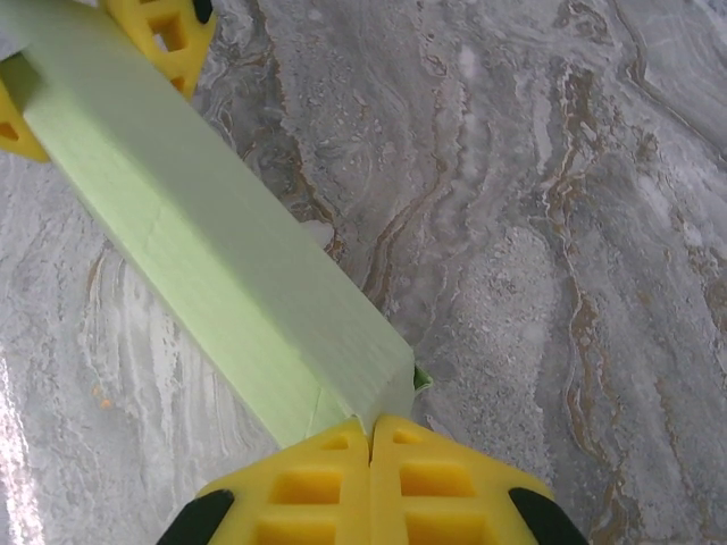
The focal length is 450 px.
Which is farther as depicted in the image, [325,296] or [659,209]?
[659,209]

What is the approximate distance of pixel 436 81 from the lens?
0.996 ft

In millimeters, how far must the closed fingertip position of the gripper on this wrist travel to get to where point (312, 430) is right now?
12

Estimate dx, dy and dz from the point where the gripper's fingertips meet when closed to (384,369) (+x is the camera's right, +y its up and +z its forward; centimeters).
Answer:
(0.3, 1.4, 0.4)

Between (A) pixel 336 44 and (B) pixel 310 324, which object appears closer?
(B) pixel 310 324

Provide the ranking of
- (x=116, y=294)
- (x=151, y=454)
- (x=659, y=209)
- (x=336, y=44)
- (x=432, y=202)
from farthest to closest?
(x=336, y=44), (x=659, y=209), (x=432, y=202), (x=116, y=294), (x=151, y=454)

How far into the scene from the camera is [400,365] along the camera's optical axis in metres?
0.101

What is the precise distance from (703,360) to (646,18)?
293 millimetres

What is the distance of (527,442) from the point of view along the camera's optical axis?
0.692 ft

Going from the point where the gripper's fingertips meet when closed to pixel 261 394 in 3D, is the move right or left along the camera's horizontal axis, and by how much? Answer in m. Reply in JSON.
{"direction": "left", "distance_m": 0.025}

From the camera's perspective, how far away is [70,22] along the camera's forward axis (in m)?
0.131

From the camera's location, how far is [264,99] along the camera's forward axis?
277 mm

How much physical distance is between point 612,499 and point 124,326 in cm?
24.4

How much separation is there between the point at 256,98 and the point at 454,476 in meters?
0.263

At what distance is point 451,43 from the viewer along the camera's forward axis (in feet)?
1.055

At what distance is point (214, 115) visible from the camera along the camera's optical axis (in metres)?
0.267

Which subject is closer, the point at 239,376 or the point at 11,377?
the point at 239,376

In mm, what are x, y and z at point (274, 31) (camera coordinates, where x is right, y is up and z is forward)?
(-62, 167, 303)

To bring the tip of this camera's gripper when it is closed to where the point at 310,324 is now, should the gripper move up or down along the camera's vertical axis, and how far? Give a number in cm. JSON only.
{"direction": "up", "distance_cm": 2.4}

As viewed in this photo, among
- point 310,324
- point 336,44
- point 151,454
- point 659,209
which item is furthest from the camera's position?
point 336,44

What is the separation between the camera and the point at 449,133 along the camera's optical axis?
0.285 m

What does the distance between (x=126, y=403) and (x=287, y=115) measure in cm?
18.4

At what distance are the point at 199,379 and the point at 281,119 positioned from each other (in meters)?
0.161

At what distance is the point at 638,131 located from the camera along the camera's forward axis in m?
0.309

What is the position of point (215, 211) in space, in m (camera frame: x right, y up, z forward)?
(-0.038, 0.016, 0.113)

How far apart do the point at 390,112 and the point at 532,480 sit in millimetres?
258

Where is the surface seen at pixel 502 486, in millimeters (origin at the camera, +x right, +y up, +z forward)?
(20, -31, 64)
